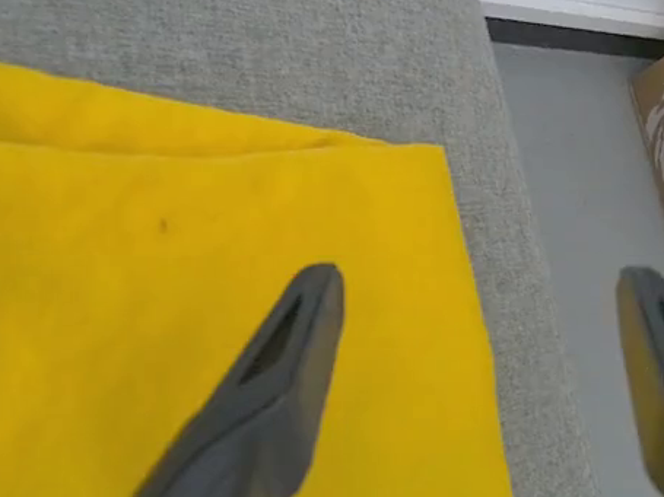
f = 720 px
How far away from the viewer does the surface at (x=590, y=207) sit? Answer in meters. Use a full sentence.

Along the camera's viewing axis, the surface at (x=590, y=207) is 0.670 meters out.

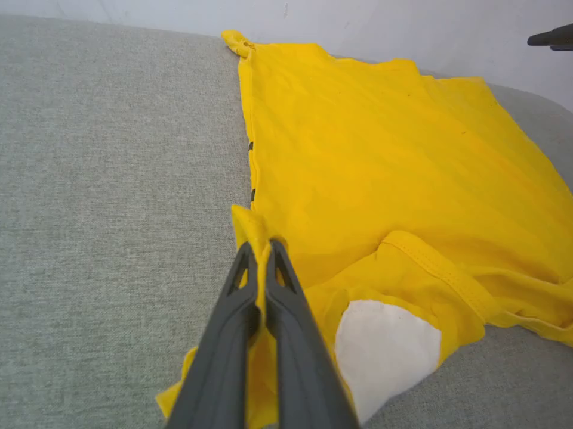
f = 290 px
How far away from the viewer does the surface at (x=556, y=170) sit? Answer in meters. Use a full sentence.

Along the camera's viewing axis, the surface at (x=556, y=170) is 0.326 meters out.

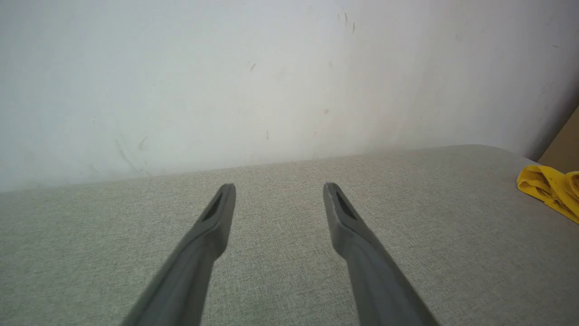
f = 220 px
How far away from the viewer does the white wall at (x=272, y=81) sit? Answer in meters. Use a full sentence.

Along the camera's viewing axis, the white wall at (x=272, y=81) is 0.408 meters out.

